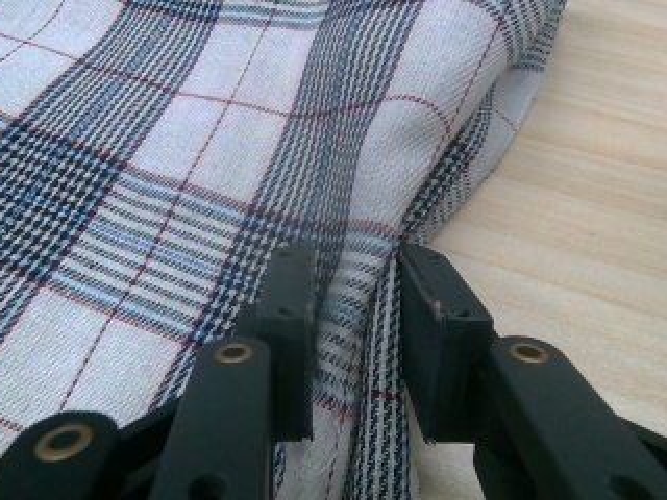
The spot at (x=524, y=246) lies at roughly 121 millimeters from the camera.
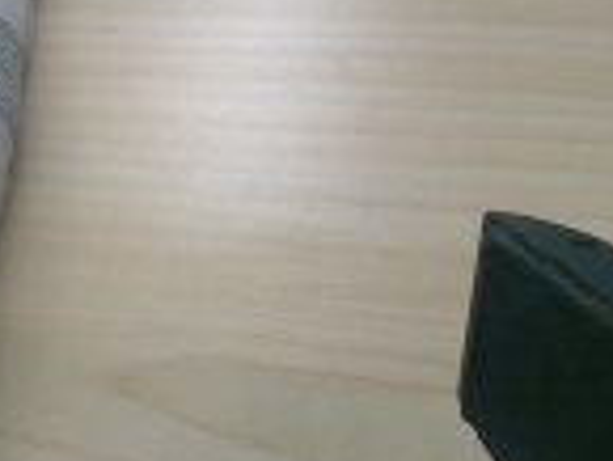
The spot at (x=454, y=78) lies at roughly 228 millimeters from the camera.
